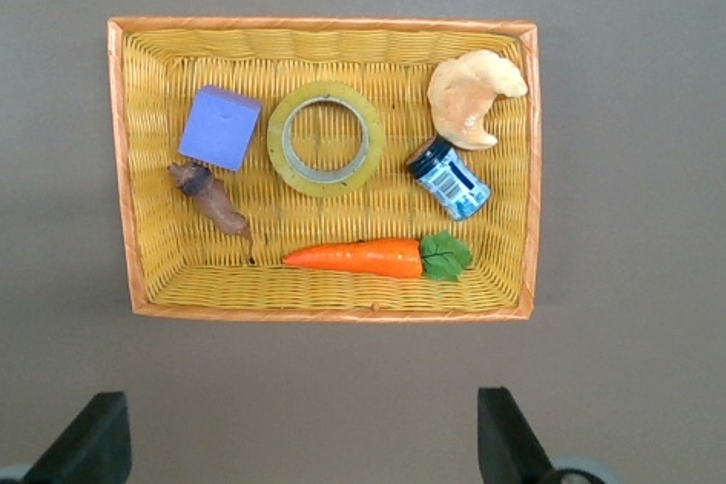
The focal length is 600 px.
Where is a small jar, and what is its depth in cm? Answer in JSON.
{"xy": [438, 168], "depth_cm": 57.8}
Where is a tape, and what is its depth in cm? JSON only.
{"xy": [318, 183], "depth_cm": 58.2}
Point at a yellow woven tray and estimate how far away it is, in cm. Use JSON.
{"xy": [192, 271], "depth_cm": 62.1}
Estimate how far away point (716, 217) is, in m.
0.63
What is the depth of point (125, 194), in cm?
55.3
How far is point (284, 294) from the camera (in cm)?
59.9
